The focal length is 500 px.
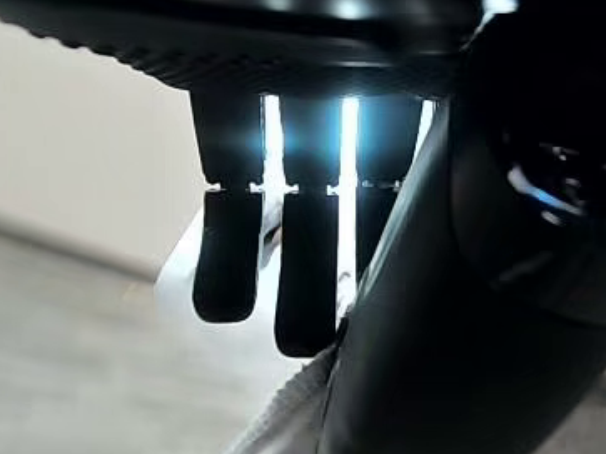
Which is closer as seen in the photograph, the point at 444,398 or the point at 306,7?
the point at 306,7

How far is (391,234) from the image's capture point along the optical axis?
9.0cm

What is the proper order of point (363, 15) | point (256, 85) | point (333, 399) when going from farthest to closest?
point (333, 399)
point (256, 85)
point (363, 15)

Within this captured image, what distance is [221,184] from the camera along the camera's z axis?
15.1cm

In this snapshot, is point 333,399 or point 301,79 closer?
point 301,79

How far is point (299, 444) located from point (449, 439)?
0.086 meters

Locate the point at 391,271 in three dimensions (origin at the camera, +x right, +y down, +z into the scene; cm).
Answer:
(1.6, 0.8, 8.9)

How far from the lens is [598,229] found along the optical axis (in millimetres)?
65

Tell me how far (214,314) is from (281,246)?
0.030 metres

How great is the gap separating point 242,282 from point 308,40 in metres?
0.098

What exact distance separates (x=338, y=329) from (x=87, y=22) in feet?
0.324

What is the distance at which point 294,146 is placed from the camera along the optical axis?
13.5 centimetres

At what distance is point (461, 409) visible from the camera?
8.6cm

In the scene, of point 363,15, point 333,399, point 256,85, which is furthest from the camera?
point 333,399

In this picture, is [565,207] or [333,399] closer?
[565,207]

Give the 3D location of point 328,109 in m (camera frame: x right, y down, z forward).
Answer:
(0.006, -0.029, 0.124)

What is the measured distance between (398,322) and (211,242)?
0.079 meters

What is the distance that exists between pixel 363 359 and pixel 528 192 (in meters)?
0.047

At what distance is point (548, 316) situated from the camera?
0.238 ft

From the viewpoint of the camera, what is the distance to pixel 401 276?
0.086 metres

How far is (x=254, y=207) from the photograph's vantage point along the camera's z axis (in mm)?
148

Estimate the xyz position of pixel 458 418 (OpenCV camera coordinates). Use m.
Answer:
(0.027, 0.033, 0.088)

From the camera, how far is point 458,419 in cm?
8.8
